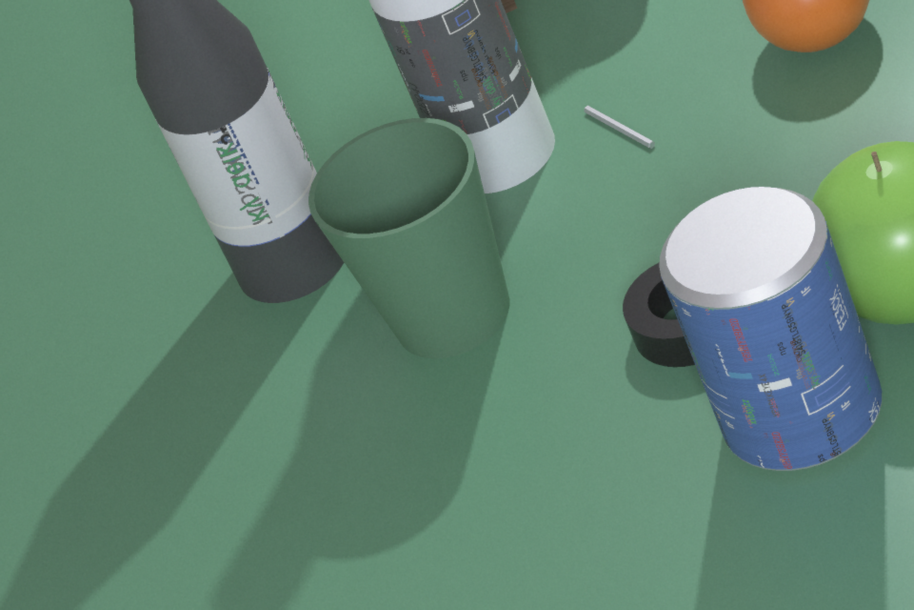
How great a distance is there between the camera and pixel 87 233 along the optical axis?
1.728 meters

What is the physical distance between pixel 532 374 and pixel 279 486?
0.431 ft

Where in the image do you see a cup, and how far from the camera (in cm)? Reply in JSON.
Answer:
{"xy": [427, 257], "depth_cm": 150.8}

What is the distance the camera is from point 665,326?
4.916ft

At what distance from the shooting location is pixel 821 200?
1451 millimetres

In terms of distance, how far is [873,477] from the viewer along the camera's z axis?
4.636 ft

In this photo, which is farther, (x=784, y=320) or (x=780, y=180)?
(x=780, y=180)

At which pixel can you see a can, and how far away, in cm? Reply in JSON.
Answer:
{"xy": [772, 328], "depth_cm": 136.9}

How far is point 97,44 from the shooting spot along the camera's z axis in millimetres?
1856

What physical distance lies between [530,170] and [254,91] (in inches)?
6.29

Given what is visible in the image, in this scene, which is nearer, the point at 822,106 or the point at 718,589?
the point at 718,589

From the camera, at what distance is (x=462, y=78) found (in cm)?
159.3

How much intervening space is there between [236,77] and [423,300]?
0.461 feet

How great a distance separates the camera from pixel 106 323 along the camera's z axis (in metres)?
1.667

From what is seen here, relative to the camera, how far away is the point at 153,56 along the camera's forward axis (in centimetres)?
154.1

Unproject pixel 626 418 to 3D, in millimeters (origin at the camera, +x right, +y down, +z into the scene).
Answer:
(78, 52, 1490)

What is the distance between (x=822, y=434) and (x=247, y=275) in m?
0.348

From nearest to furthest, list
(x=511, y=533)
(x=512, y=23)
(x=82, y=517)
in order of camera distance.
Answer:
1. (x=511, y=533)
2. (x=82, y=517)
3. (x=512, y=23)

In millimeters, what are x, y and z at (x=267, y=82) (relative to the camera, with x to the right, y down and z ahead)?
(-92, -108, 1571)
